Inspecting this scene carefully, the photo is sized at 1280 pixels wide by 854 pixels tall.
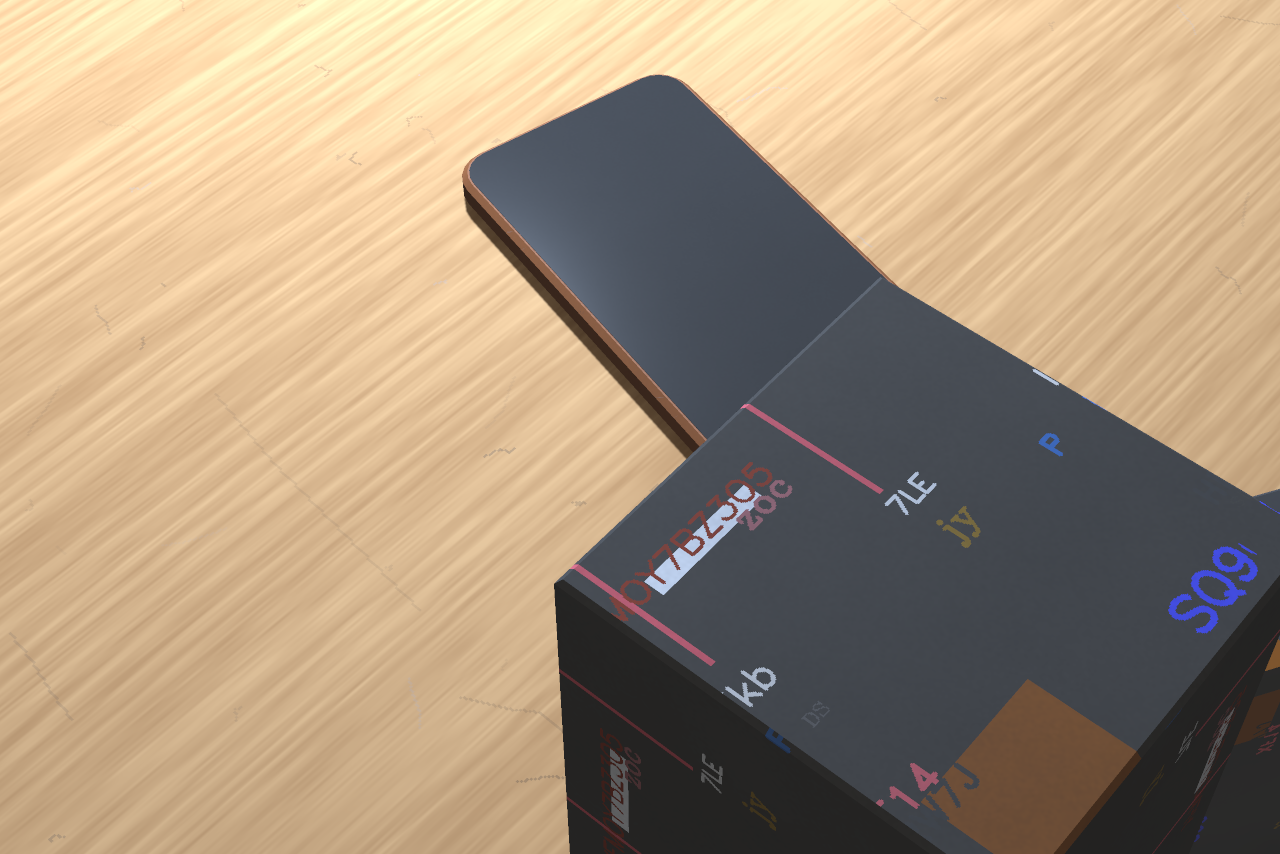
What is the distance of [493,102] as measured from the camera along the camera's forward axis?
605mm

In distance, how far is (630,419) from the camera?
53.4cm

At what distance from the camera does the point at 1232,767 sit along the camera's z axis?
15.75 inches

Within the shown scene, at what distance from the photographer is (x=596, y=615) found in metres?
0.260

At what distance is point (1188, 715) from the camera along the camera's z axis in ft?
0.848

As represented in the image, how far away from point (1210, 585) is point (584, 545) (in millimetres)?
262

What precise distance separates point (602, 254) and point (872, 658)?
0.313m

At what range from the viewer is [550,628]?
0.495m

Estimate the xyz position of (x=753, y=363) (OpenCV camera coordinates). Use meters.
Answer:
(0.028, -0.016, 0.534)

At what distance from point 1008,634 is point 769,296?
29.7 cm

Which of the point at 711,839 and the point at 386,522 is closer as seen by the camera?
the point at 711,839

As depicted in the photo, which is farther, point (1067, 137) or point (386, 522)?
point (1067, 137)

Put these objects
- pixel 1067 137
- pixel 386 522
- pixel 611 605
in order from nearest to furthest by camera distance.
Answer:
1. pixel 611 605
2. pixel 386 522
3. pixel 1067 137

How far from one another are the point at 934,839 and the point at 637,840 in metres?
0.066

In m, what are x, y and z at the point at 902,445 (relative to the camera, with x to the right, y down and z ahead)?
(0.033, 0.002, 0.275)

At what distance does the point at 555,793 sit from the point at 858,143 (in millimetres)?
217

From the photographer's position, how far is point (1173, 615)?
259 millimetres

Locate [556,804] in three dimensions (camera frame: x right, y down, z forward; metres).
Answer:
(-0.018, 0.082, 0.467)

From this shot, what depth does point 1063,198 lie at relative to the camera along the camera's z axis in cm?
58.1

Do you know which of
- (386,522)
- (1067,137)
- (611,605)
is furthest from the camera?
(1067,137)

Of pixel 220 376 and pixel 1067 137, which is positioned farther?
pixel 1067 137

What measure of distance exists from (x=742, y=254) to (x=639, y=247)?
0.088 ft

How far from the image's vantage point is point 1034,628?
0.258 metres
